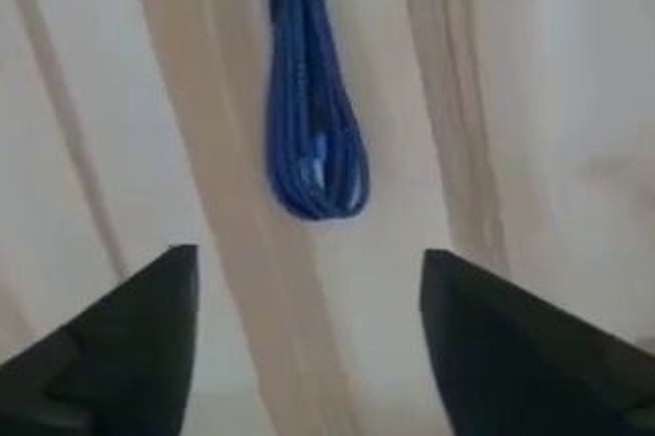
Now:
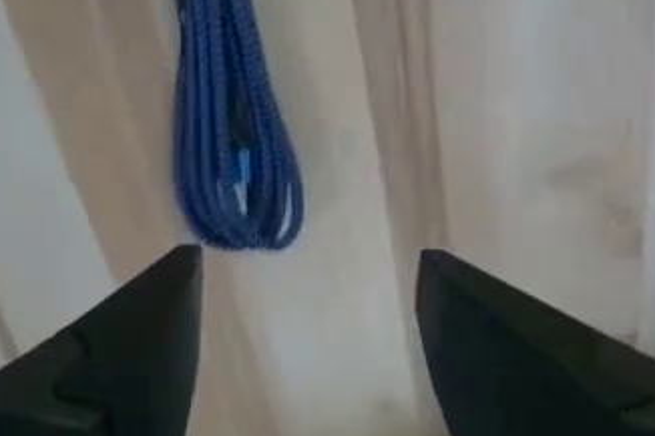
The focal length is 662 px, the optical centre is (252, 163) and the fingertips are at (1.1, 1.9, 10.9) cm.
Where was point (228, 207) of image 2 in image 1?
[308, 182]
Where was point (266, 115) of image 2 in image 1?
[339, 107]
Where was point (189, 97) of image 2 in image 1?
[279, 91]
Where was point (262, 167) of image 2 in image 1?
[335, 148]
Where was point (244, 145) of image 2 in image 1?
[321, 131]
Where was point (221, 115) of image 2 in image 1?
[303, 105]
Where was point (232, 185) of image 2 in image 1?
[311, 163]
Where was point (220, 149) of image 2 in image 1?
[302, 135]
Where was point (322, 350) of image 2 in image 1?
[392, 320]
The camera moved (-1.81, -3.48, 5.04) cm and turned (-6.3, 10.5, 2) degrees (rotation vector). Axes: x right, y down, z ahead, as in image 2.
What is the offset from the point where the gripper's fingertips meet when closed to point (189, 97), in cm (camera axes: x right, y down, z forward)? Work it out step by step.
Match in image 1: (279, 91)
Lens distortion: small
With the camera's turn undone = (279, 91) rotated by (6.3, -10.5, -2) degrees = (152, 16)
Shift in y = 16 - 97 = -81 px
Pixels from centre = 16 - 163 = -147 px
Depth = (focal length × move down - pixels from centre × move ahead) / shift = (662 × (-3.48) - (-147) × 5.04) / (-81) = (-2303.76 - (-740.88)) / (-81) = -1562.88 / (-81) = 19.3 cm
Right of the camera = (x - centre x) × depth / focal length = (189 - 252) × 19.3 / 662 = -1.8 cm
Down from the camera = (y - centre y) × depth / focal length = (97 - 163) × 19.3 / 662 = -1.9 cm
From the fingertips = (right, down, depth) - fingertips = (-1.8, -1.9, 19.3) - (1.1, 1.9, 10.9) = (-2.9, -3.8, 8.4) cm
Between the fingers? no
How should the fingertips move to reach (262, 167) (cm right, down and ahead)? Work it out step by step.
Match in image 1: (335, 148)
Lens distortion: small
With the camera's turn undone = (335, 148) rotated by (6.3, -10.5, -2) degrees = (211, 74)
Shift in y = 74 - 167 = -93 px
Pixels from centre = 74 - 163 = -89 px
Depth = (focal length × move down - pixels from centre × move ahead) / shift = (662 × (-3.48) - (-89) × 5.04) / (-93) = (-2303.76 - (-448.56)) / (-93) = -1855.2 / (-93) = 19.9 cm
Right of the camera = (x - centre x) × depth / focal length = (262 - 252) × 19.9 / 662 = 0.3 cm
Down from the camera = (y - centre y) × depth / focal length = (167 - 163) × 19.9 / 662 = 0.1 cm
From the fingertips = (right, down, depth) - fingertips = (0.3, 0.1, 19.9) - (1.1, 1.9, 10.9) = (-0.8, -1.8, 9.0) cm
Between the fingers? no
